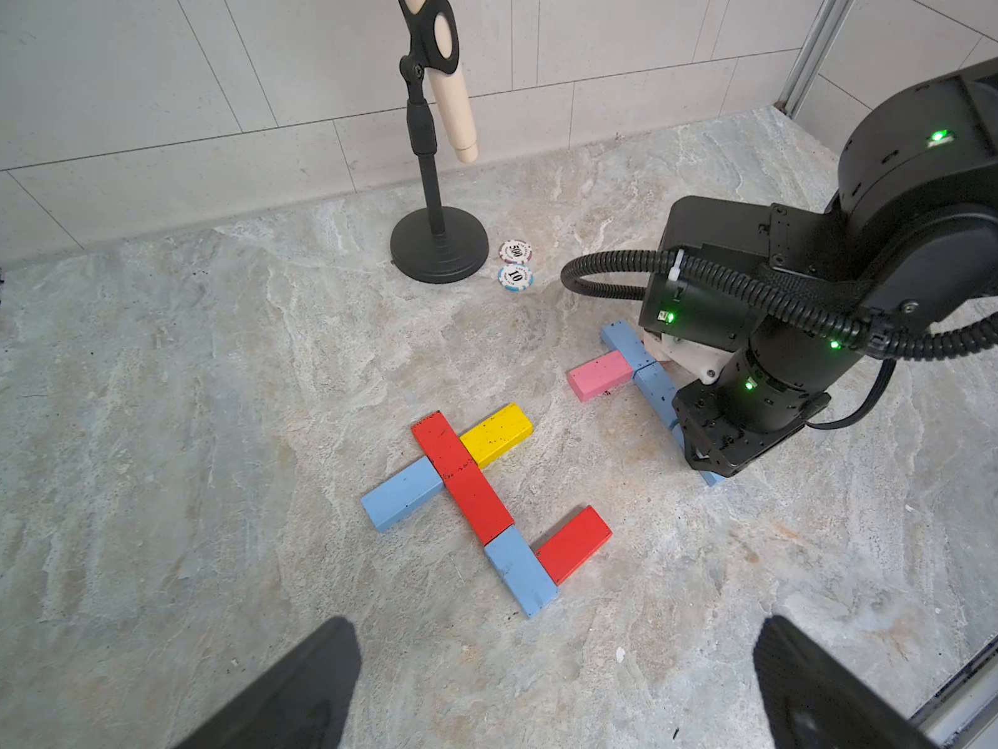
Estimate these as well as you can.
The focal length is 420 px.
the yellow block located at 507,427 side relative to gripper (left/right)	Left.
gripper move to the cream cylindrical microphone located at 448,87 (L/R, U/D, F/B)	Left 10.3 cm, up 14.9 cm, forward 40.8 cm.
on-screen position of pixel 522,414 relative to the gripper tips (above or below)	Above.
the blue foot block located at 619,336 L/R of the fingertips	Right.
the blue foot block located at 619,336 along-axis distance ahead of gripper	35.9 cm.
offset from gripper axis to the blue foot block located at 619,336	Right 6.5 cm, down 6.5 cm.
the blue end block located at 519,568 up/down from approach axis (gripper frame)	Down 17.0 cm.
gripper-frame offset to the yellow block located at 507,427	Left 4.7 cm, down 11.2 cm, forward 26.3 cm.
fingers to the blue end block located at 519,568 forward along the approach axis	16.6 cm.
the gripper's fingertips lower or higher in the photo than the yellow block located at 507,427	Lower.
